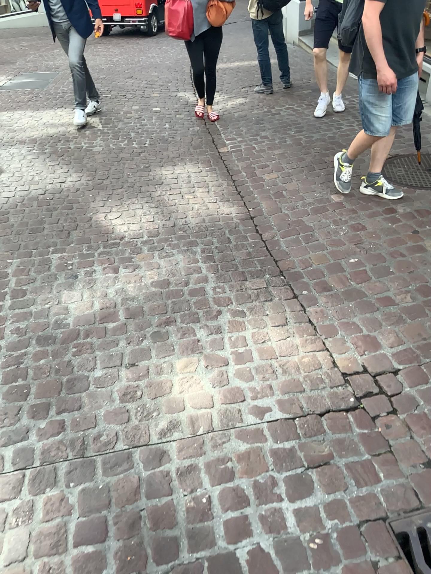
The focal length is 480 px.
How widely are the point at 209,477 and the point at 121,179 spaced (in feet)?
8.73

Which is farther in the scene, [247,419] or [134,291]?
[134,291]

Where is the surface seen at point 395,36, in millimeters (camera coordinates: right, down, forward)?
(972, -1320, 2570)

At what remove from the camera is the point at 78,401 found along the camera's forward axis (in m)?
1.85

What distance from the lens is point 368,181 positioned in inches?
129

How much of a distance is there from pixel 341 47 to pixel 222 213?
1.20 meters

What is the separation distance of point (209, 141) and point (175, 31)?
1.11 meters

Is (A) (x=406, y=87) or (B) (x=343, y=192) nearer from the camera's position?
(A) (x=406, y=87)

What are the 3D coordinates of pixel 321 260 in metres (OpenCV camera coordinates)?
(0.59, -0.11, 2.63)

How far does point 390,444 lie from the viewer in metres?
1.65

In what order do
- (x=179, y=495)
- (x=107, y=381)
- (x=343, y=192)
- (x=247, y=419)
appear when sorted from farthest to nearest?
1. (x=343, y=192)
2. (x=107, y=381)
3. (x=247, y=419)
4. (x=179, y=495)

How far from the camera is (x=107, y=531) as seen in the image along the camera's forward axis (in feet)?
4.68

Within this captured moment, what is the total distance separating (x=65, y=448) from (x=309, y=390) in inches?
36.6

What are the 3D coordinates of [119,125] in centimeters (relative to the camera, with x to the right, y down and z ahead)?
(-99, -162, 497)

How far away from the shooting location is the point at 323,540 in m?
1.40

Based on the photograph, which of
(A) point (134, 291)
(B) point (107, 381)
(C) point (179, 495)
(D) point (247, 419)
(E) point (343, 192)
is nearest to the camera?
(C) point (179, 495)

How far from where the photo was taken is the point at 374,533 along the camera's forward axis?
142 cm

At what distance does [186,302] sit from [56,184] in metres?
1.88

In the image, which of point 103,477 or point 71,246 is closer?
point 103,477

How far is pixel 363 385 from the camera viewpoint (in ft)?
6.15

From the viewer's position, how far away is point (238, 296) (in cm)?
240

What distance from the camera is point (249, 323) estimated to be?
222cm

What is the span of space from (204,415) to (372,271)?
1.23 m
